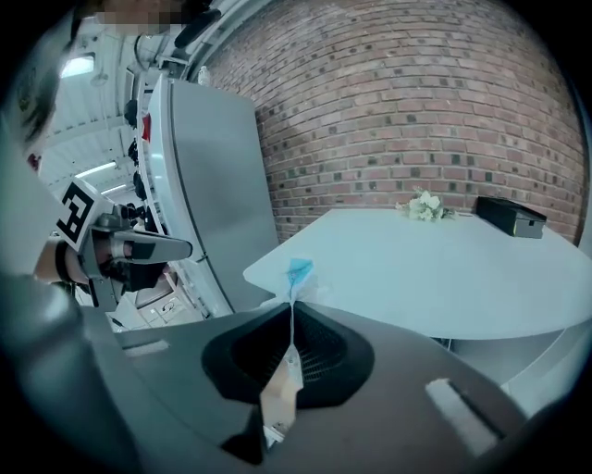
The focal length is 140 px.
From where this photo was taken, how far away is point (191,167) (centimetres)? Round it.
In camera coordinates, point (191,167) has a depth of 47 cm.
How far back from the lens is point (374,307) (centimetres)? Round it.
The z-distance from the camera to point (374,307) is 17 cm.
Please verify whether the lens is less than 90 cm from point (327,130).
yes
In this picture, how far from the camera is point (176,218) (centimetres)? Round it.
The distance from the camera to point (176,218) is 50 cm.
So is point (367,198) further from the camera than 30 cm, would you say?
yes
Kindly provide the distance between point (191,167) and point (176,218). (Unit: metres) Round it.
The real-world distance between point (191,167) and point (176,218) is approximately 0.23 m.
